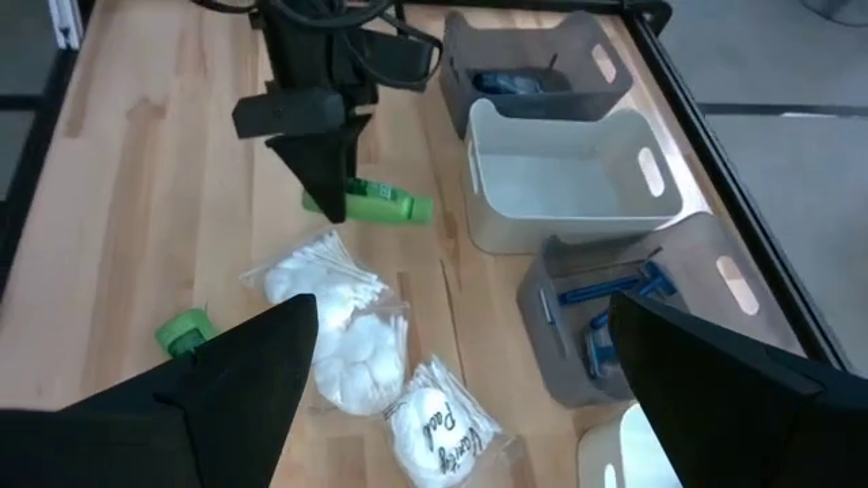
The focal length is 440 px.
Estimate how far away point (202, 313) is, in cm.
35.1
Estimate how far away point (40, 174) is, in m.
0.41
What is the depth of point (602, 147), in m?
0.50
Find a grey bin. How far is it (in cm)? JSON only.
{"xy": [556, 182], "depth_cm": 50.0}
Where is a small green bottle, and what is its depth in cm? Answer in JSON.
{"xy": [381, 204], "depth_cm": 33.3}
